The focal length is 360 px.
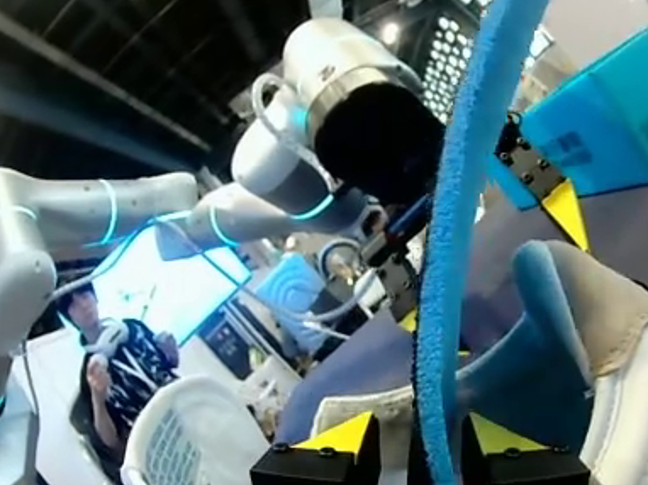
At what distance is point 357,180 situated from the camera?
0.22 meters

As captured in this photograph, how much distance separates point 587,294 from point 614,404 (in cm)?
3.3

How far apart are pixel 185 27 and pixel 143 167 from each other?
233.8 cm

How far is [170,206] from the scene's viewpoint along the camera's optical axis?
62.0 centimetres

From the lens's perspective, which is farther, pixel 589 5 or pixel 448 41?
pixel 448 41

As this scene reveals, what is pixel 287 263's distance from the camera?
325.5cm

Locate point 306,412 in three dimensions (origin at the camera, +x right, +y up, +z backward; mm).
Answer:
(-45, -303, -598)

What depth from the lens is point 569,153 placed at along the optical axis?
367 millimetres

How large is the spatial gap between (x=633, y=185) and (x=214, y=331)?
524.0cm

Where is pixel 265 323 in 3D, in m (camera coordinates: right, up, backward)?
(-0.786, -1.010, -4.535)

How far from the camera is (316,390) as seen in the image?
66.9 centimetres

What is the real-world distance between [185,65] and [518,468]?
6.30m

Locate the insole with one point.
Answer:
[475,124]

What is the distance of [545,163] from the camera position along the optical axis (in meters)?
0.16

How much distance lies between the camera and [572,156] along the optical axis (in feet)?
1.19

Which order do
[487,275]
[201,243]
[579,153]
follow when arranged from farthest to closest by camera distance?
[201,243] → [487,275] → [579,153]

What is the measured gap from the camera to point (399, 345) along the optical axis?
0.52 m

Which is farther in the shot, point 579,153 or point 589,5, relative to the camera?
point 589,5
